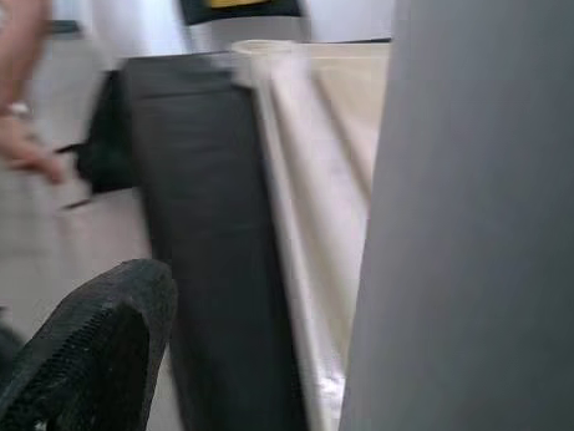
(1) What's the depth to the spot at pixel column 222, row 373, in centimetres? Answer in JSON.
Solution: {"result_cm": 21.3}
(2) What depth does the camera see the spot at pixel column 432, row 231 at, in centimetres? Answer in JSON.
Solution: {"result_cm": 7.6}
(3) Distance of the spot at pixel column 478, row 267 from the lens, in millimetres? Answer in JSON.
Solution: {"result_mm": 71}
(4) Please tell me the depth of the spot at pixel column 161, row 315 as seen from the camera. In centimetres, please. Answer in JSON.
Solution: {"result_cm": 8.8}
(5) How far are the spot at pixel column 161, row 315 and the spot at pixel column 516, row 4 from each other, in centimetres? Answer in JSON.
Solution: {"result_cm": 7.2}
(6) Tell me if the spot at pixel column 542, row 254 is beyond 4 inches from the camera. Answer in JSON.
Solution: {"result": false}
